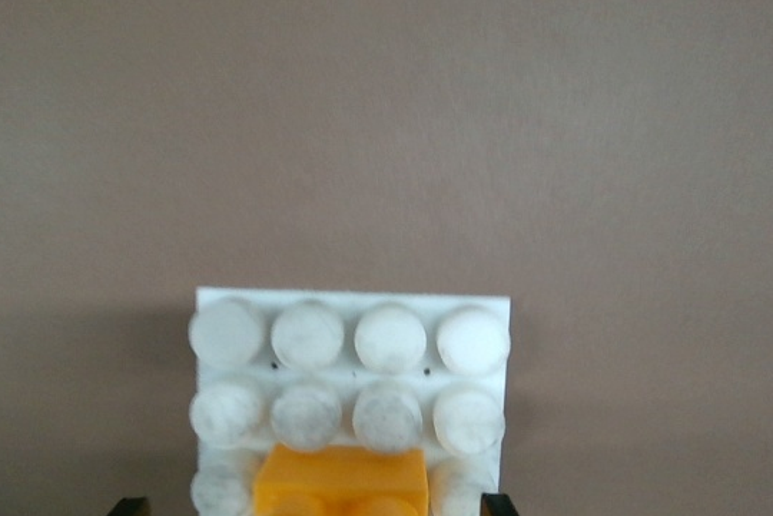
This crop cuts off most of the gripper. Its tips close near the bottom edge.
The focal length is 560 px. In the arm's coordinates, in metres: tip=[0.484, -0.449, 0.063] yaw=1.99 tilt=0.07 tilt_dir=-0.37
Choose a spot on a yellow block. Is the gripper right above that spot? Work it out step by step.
Yellow block: pixel (342, 512)
Going straight down, the gripper lands at: (329, 456)
Offset right in the picture ≈ 0.005 m
Offset up in the picture ≈ -0.012 m
Picture right, in the arm's axes = (cos(yaw), sin(yaw)) = (cos(1.99), sin(1.99)) = (-0.407, 0.913)
Picture up, in the arm's axes = (-sin(yaw), cos(yaw)) = (-0.913, -0.407)
Move = offset right × picture right + offset up × picture up = 0.005 × (-0.407, 0.913) + (-0.012) × (-0.913, -0.407) = (0.009, 0.009) m
Target = tip + move = (0.484, -0.449) + (0.009, 0.009) = (0.493, -0.440) m
Distance to move = √(0.009² + 0.009²) = 0.013 m
Lined up (within 0.02 m)? 0.013 < 0.02, so yes
